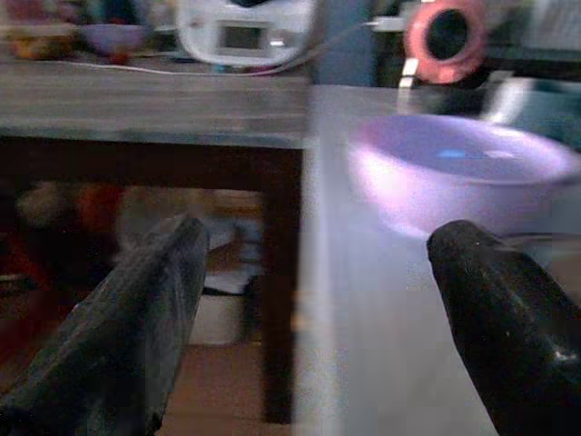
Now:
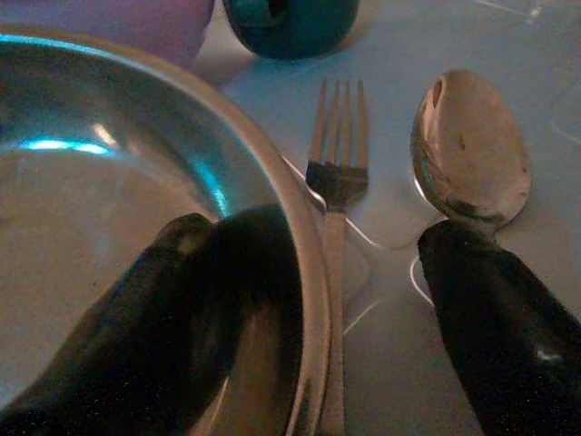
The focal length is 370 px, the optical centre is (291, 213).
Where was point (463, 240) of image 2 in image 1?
on the gripper
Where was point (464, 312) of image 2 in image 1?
on the gripper
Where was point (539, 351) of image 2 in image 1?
on the gripper
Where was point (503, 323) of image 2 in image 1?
on the gripper
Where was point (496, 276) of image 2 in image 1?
on the gripper
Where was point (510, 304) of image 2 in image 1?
on the gripper
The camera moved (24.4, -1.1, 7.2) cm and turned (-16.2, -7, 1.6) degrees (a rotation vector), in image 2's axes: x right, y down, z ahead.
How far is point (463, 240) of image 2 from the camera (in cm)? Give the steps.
In image 1: it moves with the camera, so can't triangulate
Estimated depth ≈ 8.1 cm
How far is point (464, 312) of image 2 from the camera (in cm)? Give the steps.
In image 1: it moves with the camera, so can't triangulate
Estimated depth ≈ 7.3 cm
